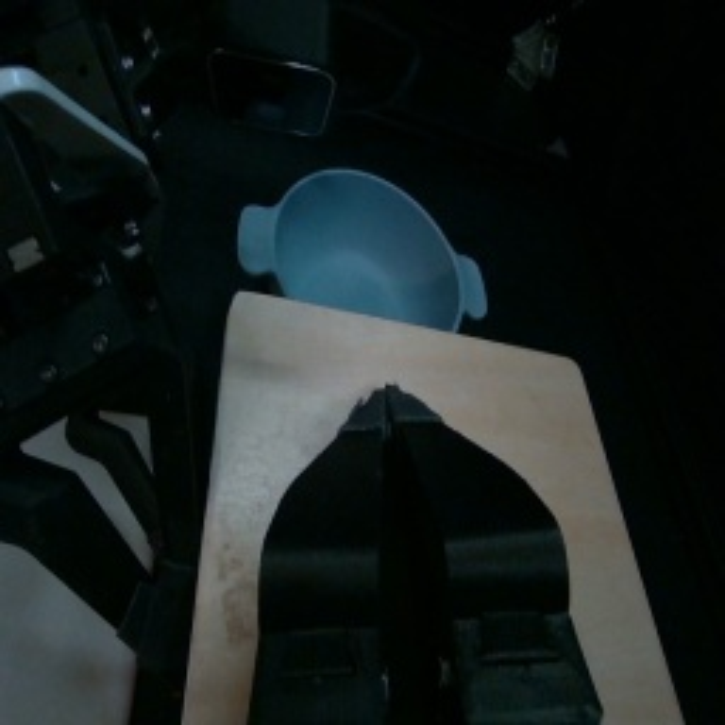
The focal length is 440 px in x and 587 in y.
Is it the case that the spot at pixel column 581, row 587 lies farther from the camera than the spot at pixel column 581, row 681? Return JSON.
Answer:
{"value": true}
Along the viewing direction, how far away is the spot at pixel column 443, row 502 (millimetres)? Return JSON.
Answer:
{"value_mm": 84}
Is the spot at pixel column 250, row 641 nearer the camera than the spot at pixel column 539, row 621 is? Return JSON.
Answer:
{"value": false}
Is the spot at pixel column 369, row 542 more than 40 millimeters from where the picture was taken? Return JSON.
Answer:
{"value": true}
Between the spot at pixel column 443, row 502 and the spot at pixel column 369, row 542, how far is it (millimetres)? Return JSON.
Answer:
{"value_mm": 17}
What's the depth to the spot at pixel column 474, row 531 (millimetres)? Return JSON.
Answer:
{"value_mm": 75}
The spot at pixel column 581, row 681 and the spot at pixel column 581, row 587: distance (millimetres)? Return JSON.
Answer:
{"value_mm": 95}
